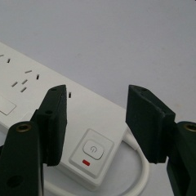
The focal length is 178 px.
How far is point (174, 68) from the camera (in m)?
0.280
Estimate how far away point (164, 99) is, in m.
0.238
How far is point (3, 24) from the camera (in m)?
0.290
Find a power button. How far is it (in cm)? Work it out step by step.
Location: (92, 149)
Endpoints: (85, 144), (102, 155)
Span in pixels = √((102 − 85)² + (155 − 144)²) = 20 px
Actual span ≈ 1.9 cm
Distance from the camera = focal length × actual span ÷ span in pixels = 178 × 1.9 ÷ 20 = 16.9 cm
